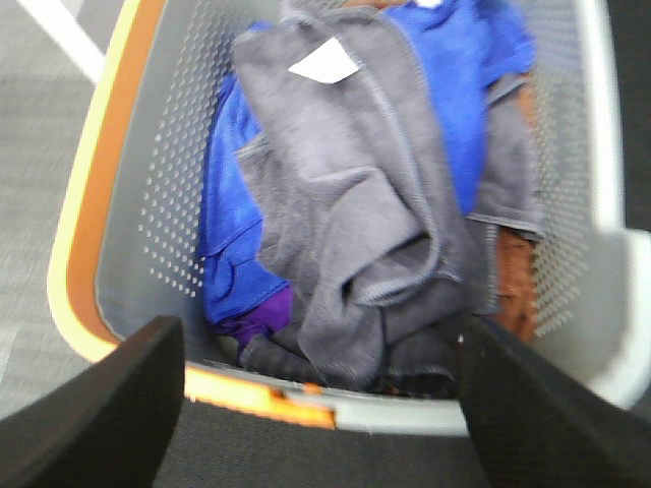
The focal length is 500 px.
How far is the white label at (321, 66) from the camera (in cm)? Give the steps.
Physical size ≈ 2.5 cm
Edge pixels: (312, 52), (334, 83)
Apparent size = √((334 - 312)² + (83 - 52)²) = 38 px
Distance = focal length × physical size / apparent size = 500 × 2.5 / 38 = 32.9 cm
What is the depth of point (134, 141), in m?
0.296
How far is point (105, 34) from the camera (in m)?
0.411
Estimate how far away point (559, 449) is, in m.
0.077
